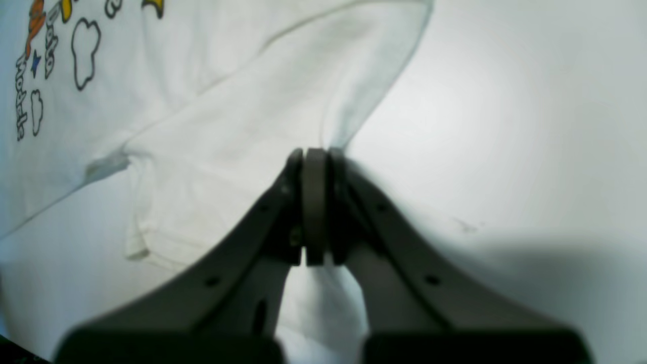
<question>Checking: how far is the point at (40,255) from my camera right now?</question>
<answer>~30 cm</answer>
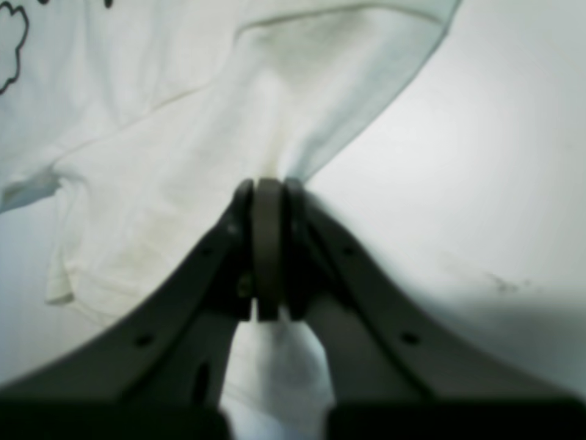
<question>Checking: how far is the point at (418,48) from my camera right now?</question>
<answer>~11 cm</answer>
